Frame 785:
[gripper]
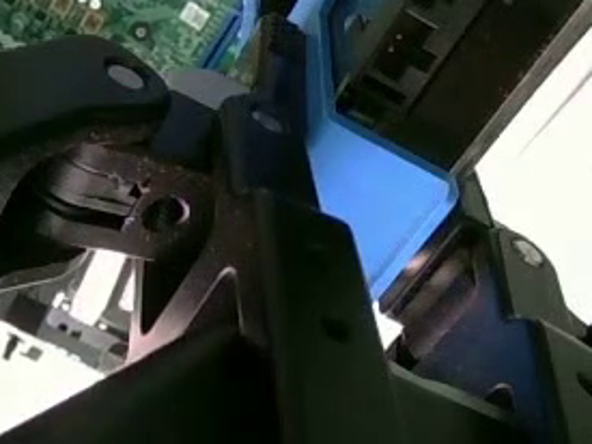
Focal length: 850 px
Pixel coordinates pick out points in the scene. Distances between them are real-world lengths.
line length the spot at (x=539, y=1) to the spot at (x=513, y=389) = 62 mm
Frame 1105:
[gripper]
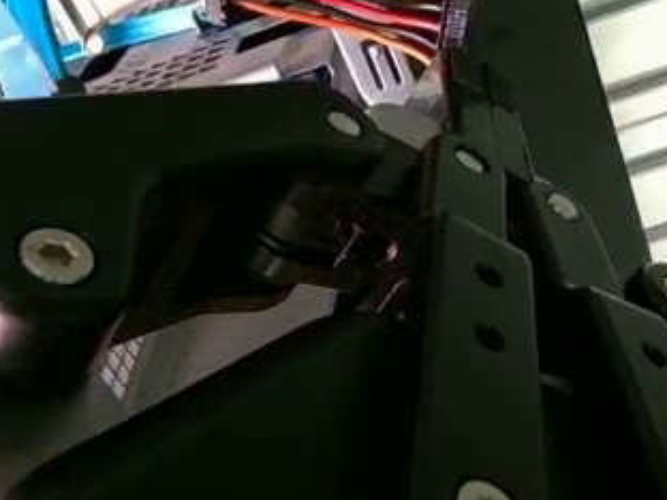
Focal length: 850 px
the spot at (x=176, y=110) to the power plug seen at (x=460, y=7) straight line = 71 mm
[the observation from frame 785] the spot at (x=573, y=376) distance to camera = 99 mm
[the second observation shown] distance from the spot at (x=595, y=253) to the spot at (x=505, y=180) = 17 mm
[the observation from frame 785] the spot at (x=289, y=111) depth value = 131 mm
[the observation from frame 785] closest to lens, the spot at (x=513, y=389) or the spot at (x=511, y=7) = the spot at (x=513, y=389)
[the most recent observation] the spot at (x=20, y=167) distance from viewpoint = 81 mm
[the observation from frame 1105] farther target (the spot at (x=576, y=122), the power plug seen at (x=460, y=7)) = the spot at (x=576, y=122)
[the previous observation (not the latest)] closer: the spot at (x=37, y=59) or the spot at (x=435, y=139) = the spot at (x=37, y=59)
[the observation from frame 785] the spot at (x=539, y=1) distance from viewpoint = 131 mm
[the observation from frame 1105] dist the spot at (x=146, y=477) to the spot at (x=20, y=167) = 33 mm
